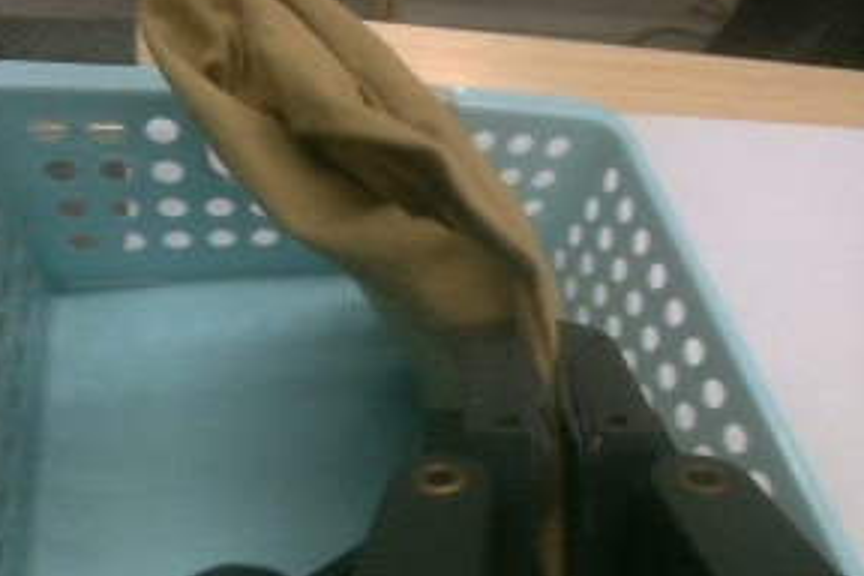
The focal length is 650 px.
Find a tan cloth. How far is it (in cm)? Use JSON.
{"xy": [349, 151], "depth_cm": 10.1}
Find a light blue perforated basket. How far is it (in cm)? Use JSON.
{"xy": [133, 409], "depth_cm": 21.4}
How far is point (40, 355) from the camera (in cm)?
21.0
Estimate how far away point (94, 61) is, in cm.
113.3
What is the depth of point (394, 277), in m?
0.11
